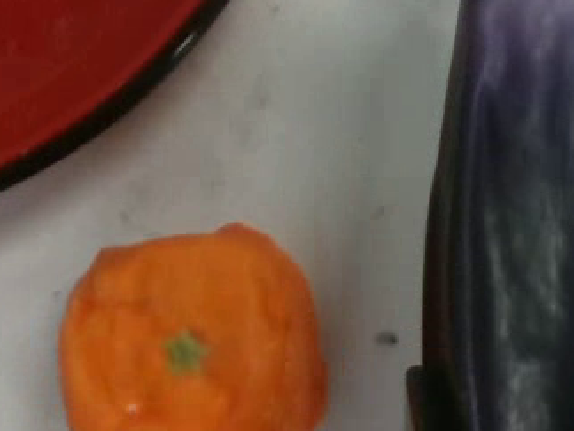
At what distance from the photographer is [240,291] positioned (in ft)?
0.724

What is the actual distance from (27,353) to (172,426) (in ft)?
0.198

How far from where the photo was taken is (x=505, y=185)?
16.2 cm

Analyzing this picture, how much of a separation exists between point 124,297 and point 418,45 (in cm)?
9.6

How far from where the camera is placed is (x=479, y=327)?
0.157 meters

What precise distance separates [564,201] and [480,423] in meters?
0.036

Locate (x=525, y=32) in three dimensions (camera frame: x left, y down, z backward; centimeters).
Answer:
(-3.7, -2.9, -16.7)

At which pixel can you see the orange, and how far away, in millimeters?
[193, 360], 220 millimeters

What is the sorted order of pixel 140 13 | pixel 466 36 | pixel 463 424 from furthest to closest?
pixel 140 13, pixel 466 36, pixel 463 424

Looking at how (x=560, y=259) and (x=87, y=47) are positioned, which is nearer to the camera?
(x=560, y=259)

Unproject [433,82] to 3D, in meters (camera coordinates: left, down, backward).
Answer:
(-0.036, -0.033, -0.261)

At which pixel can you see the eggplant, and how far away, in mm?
[542,217], 160 mm

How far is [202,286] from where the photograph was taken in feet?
0.730

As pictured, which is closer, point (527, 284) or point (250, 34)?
point (527, 284)

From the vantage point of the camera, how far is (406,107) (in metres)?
0.261

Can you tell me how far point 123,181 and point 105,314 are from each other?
1.97 inches

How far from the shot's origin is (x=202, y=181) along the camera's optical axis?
263 mm

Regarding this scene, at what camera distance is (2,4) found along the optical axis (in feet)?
0.868

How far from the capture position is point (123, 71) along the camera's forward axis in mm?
230
